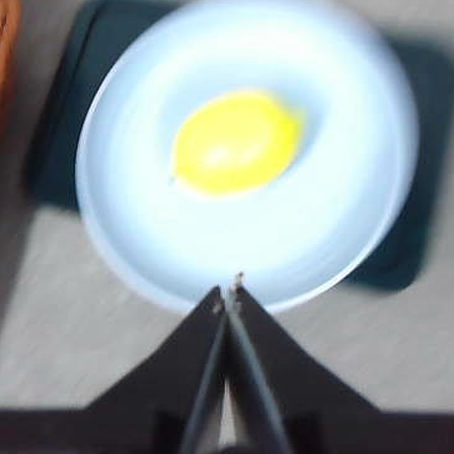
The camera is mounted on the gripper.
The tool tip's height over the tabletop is 220 millimetres.
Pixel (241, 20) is 25 millimetres above the tabletop.
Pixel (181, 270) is 17 millimetres above the tabletop.
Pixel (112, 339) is 0 millimetres above the tabletop.
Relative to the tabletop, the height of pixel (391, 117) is 25 millimetres.
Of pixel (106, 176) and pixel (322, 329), pixel (106, 176) is higher.
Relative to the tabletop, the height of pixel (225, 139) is 61 millimetres.
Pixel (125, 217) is 19 millimetres above the tabletop.
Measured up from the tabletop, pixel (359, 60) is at 24 millimetres.
